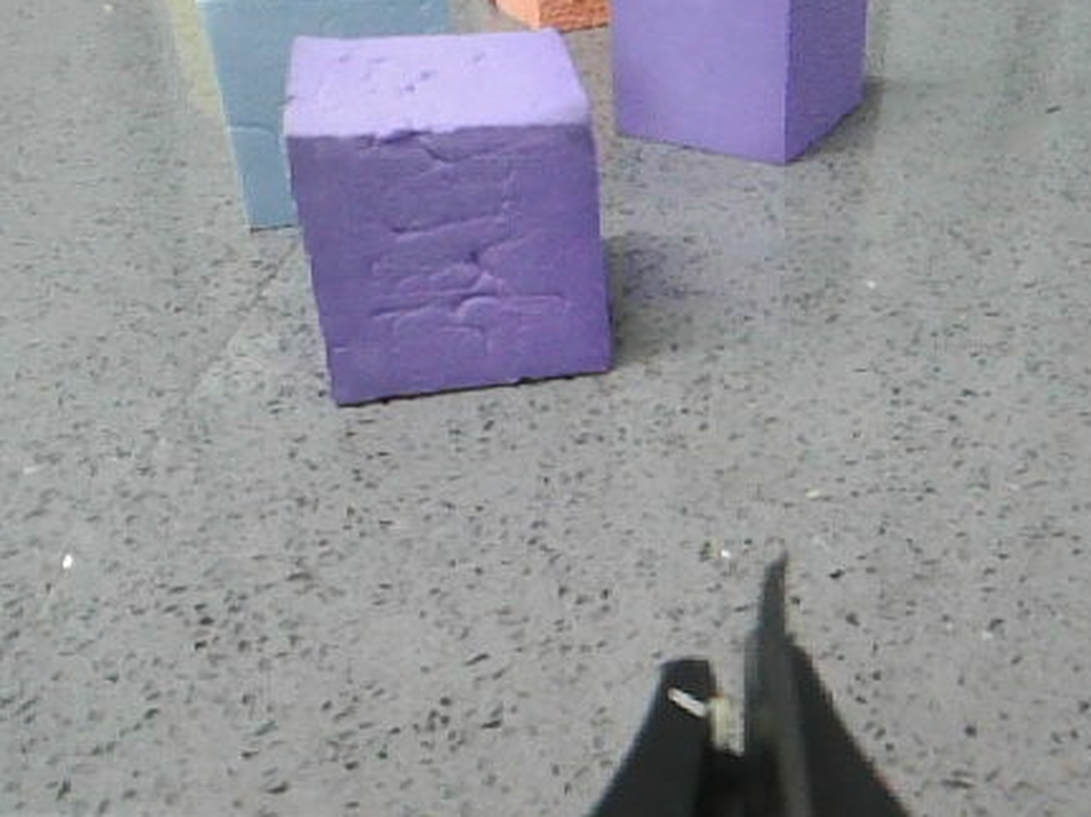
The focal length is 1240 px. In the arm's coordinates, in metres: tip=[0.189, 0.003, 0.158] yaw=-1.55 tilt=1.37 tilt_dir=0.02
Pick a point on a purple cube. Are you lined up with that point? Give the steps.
Purple cube: at (446, 178)
Spot straight below the gripper: (747, 750)
Error right in the picture ≈ -0.055 m
Error up in the picture ≈ 0.147 m
Picture right, in the arm's axes = (cos(yaw), sin(yaw)) = (cos(-1.55), sin(-1.55)) = (0.021, -1.000)
Picture up, in the arm's axes = (-sin(yaw), cos(yaw)) = (1.000, 0.021)
Move = error right × picture right + error up × picture up = -0.055 × (0.021, -1.000) + 0.147 × (1.000, 0.021) = (0.146, 0.058) m
New position = tip + move = (0.189, 0.003) + (0.146, 0.058) = (0.335, 0.061) m
Distance to move = √(0.146² + 0.058²) = 0.157 m
Lined up (within 0.02 m)? 0.157 ≥ 0.02, so no
